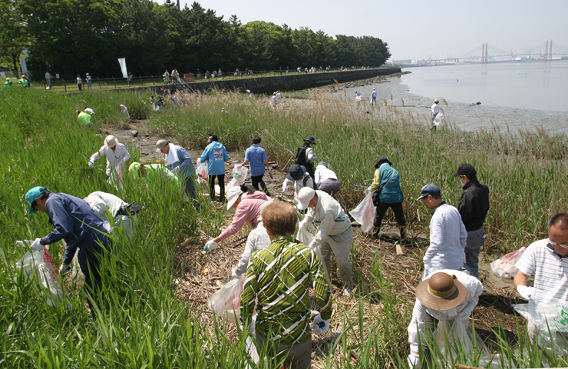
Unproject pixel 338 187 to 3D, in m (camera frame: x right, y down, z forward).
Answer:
(0.81, 0.04, 5.00)

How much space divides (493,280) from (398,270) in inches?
48.4

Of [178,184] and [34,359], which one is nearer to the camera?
[34,359]

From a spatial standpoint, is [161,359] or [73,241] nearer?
[161,359]

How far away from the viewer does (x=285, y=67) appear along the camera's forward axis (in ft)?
209

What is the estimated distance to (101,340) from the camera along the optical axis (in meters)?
2.23

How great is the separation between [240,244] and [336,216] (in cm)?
144

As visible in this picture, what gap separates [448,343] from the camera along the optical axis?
1.87 m

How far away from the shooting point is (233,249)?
4387 millimetres

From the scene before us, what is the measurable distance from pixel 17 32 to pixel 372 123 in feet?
122

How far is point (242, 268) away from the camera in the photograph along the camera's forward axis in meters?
2.68

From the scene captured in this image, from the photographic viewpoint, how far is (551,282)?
2402mm

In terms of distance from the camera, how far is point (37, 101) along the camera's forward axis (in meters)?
13.4

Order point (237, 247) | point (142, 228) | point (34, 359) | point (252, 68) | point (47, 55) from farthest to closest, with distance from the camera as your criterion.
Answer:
point (252, 68)
point (47, 55)
point (237, 247)
point (142, 228)
point (34, 359)

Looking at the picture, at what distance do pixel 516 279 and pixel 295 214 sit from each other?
1.84 m

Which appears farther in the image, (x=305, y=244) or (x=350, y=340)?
(x=305, y=244)

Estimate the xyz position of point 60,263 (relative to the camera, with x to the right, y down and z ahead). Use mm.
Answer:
(-2105, 740, 3127)

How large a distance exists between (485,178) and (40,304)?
576 cm

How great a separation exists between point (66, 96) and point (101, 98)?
61.7 inches

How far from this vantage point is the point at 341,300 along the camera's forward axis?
3.51m

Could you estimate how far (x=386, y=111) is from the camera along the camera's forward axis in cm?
879

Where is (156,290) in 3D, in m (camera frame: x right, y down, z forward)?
(-1.00, 0.83, 2.61)

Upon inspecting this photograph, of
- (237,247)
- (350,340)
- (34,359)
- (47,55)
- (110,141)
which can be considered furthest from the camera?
(47,55)
